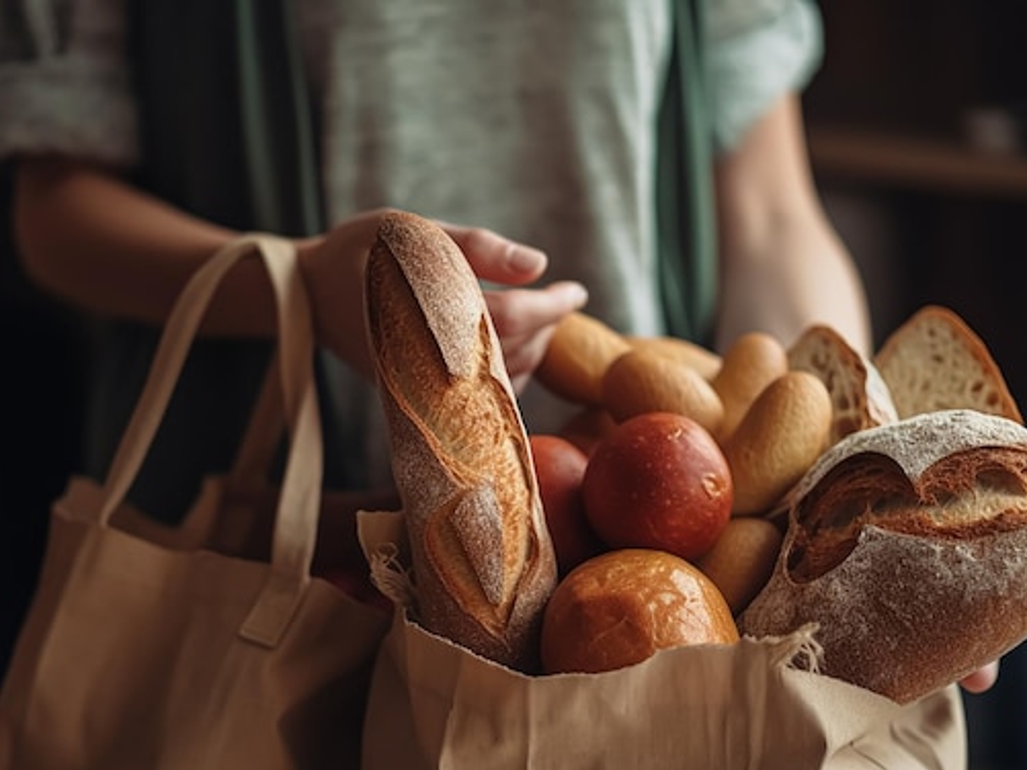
### I need to know: is the crusty bread loaf at (456, 445) over 60 cm from the camera? (Y/N)
Y

### I need to know: is the tote bag strap at (292, 410) over 97 cm from the camera? (Y/N)
Y

### I need to know: is the red apple at (659, 486) over 60 cm from the camera? (Y/N)
Y

